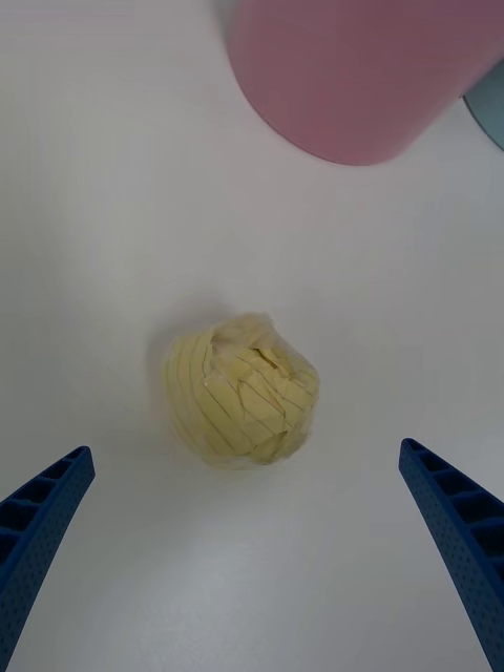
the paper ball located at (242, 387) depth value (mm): 152
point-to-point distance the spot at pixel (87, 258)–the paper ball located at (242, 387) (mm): 108
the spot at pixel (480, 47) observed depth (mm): 193
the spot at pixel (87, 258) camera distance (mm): 202
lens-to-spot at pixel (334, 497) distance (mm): 209
